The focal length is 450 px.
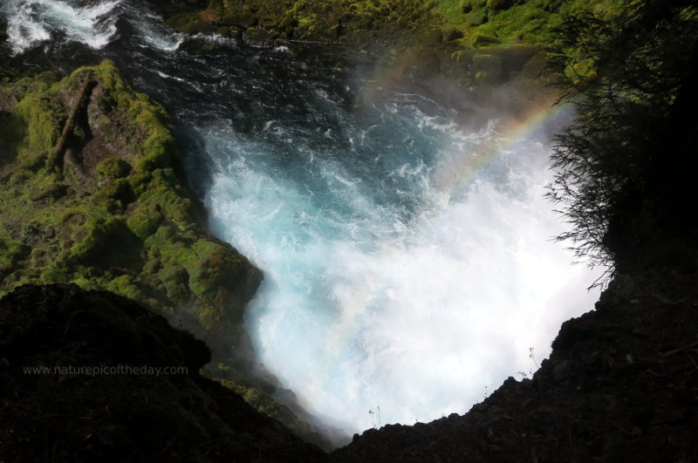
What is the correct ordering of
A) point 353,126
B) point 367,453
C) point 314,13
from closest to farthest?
point 367,453 < point 353,126 < point 314,13

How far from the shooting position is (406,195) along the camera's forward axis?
15867 mm

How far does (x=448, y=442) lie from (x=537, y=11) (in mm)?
22410

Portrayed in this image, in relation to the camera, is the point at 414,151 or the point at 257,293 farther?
the point at 414,151

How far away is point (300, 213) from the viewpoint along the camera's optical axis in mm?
14773

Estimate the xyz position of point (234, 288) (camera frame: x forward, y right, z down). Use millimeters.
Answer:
(11727, -2973, 1470)

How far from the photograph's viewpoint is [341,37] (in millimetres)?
23797

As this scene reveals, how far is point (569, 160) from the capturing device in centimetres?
813

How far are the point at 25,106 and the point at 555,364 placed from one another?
16081 mm

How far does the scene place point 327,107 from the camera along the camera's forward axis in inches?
770

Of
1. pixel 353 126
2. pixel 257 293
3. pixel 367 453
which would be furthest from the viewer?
pixel 353 126

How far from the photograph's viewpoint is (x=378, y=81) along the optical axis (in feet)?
69.6

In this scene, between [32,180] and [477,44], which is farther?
[477,44]

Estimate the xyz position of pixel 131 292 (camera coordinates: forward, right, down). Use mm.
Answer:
(10320, -4965, 1393)

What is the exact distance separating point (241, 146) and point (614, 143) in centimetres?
1271

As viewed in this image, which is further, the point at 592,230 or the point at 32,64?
the point at 32,64

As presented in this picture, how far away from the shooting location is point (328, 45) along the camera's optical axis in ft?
77.0

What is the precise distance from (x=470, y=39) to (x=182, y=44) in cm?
1394

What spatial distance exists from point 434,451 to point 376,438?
0.77m

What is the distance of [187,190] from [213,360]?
6210mm

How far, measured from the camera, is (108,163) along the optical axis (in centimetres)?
1305

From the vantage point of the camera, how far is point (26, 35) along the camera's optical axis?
19.6 metres

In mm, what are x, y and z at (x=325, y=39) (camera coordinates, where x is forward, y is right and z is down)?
(23734, -1213, -10068)
